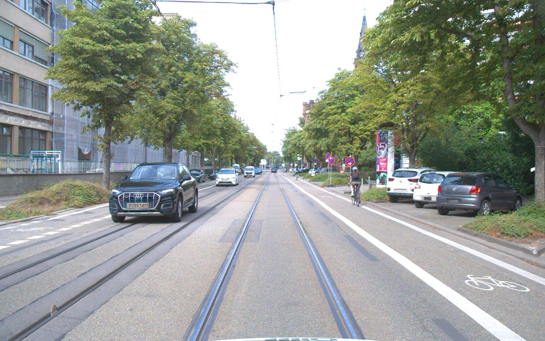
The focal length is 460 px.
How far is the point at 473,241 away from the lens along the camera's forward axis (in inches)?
406

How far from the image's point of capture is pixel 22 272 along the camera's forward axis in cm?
667

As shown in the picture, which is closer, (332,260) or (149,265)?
(149,265)

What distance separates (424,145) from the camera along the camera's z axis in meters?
32.9

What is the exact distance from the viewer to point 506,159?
24099 millimetres

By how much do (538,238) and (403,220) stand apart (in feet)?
15.5

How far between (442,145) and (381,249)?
2542cm

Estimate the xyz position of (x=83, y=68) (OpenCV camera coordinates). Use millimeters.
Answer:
(-8870, -4299, 20967)

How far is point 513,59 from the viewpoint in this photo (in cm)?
1619

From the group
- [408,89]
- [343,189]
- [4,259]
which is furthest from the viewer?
[343,189]

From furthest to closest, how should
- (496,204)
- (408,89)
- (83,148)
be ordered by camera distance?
(83,148) → (408,89) → (496,204)

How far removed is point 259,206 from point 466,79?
9.14m

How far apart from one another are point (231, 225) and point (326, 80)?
36.6 metres

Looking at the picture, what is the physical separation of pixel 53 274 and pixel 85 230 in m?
5.19

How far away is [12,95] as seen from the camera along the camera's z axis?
38522 mm

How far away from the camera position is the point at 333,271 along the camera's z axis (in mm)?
6830

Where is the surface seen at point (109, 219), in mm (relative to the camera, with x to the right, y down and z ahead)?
(-5076, 1495, 13895)

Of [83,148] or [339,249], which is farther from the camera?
[83,148]

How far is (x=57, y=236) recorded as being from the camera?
10.4m

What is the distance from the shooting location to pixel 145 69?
25.0m

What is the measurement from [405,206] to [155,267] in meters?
14.7

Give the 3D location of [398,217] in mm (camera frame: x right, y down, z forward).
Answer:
(4032, 1586, 15228)
